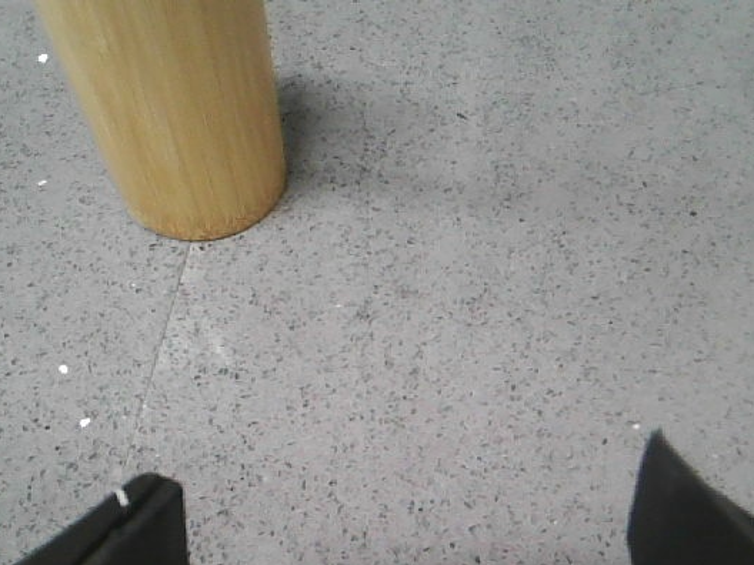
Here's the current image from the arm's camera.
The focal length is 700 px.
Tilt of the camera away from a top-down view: 34°
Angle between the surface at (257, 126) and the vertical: 2°
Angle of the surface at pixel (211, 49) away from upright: 2°
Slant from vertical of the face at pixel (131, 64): 0°
